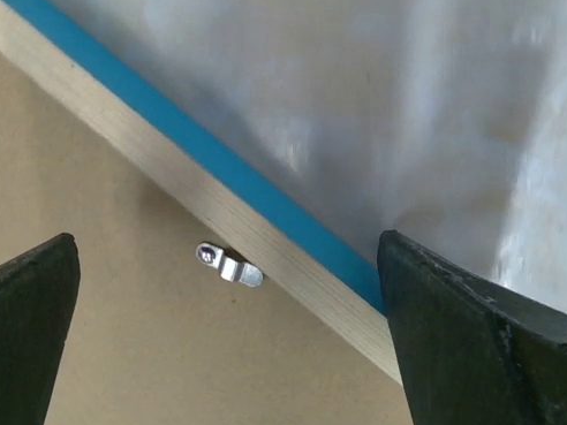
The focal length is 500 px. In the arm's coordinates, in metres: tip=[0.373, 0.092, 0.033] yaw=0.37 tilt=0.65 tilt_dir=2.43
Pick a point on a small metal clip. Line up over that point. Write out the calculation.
Small metal clip: pixel (235, 270)
Where the gripper would land: (233, 236)
Gap right in the image ~ -0.002 m
Gap up in the image ~ -0.017 m
Image right, in the arm's axes = (cos(yaw), sin(yaw)) = (cos(0.37), sin(0.37)) = (0.932, 0.362)
Image up, in the arm's axes = (-sin(yaw), cos(yaw)) = (-0.362, 0.932)
Move = gap right * image right + gap up * image up = -0.002 * (0.932, 0.362) + (-0.017) * (-0.362, 0.932) = (0.004, -0.017) m
Target = tip + move = (0.373, 0.092) + (0.004, -0.017) = (0.377, 0.075) m
Length of the move = sqrt(0.004**2 + (-0.017)**2) = 0.017 m
Lined up before the move (within 0.02 m)? 0.017 < 0.02, so yes
